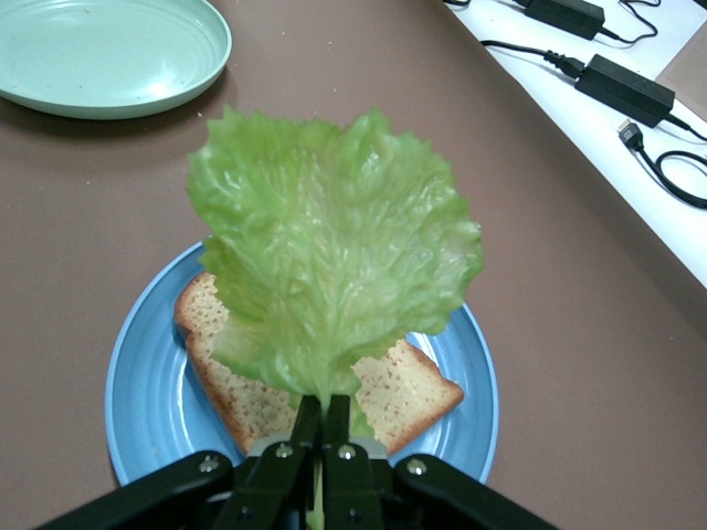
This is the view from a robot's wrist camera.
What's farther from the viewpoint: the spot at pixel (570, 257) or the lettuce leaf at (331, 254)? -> The spot at pixel (570, 257)
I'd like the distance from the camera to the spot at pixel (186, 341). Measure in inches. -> 8.5 in
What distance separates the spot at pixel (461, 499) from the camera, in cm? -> 9.8 cm
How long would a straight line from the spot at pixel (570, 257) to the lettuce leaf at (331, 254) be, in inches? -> 10.6 in
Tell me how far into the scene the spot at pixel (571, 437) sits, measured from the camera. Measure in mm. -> 257 mm
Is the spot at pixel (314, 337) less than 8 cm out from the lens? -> Nope
